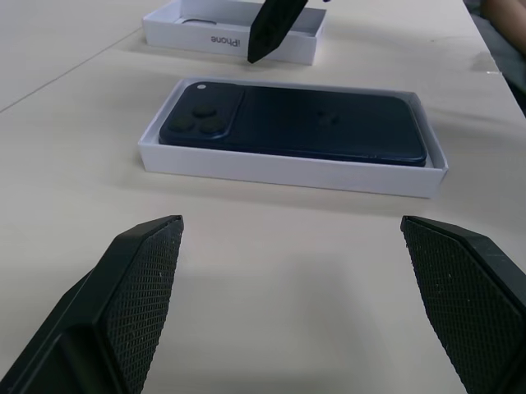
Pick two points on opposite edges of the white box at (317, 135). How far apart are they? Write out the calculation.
Actual size ≈ 17.2 cm
Endpoints: (152, 120), (440, 147)
Apparent size = √((440 - 152)² + (147 - 120)²) = 289 px
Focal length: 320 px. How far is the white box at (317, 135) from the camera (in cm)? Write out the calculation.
Distance from the camera = focal length × actual size / apparent size = 320 × 17.2 / 289 = 19.0 cm
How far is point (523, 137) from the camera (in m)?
0.23
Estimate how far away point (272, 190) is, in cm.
18.4
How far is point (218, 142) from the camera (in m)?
0.18
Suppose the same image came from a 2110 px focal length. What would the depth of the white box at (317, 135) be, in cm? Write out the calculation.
Distance from the camera = focal length × actual size / apparent size = 2110 × 17.2 / 289 = 125.6 cm
